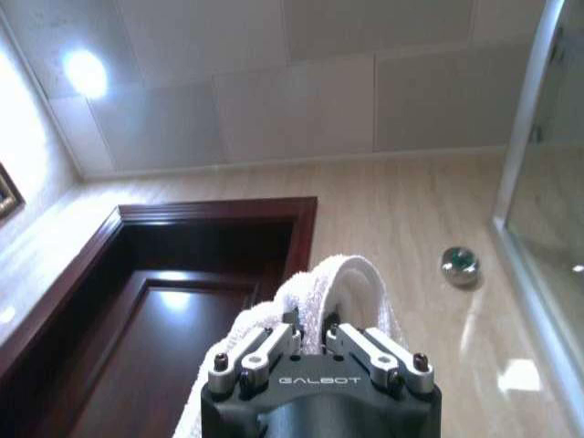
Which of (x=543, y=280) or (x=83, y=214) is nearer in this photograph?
(x=543, y=280)

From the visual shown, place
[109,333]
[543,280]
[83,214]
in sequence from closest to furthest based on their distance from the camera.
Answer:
1. [543,280]
2. [109,333]
3. [83,214]

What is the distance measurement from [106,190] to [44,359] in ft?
2.135

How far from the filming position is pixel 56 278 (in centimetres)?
96.1

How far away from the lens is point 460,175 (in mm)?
1006

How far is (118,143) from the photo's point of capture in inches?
52.06

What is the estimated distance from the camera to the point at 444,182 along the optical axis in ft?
3.270

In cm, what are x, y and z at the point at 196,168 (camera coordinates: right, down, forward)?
(-43.2, -18.4, 131.5)

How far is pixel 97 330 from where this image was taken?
0.969 metres

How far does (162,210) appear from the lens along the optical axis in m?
1.126

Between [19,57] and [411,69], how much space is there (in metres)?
1.520

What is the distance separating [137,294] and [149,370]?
0.272 meters

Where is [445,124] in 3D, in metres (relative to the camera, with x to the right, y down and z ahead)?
(0.540, -0.264, 1.050)

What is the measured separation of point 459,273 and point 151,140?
1225 mm

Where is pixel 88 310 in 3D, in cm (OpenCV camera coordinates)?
(-68.2, 21.7, 98.2)

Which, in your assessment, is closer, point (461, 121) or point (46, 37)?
point (461, 121)

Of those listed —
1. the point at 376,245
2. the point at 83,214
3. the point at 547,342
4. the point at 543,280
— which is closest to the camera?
the point at 547,342

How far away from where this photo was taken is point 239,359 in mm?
137

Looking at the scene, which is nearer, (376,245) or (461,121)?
(376,245)

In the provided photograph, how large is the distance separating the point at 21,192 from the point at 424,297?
1.526 meters

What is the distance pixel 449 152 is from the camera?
3.583 ft

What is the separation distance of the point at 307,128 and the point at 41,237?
1.112 meters

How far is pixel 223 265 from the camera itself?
3.495ft
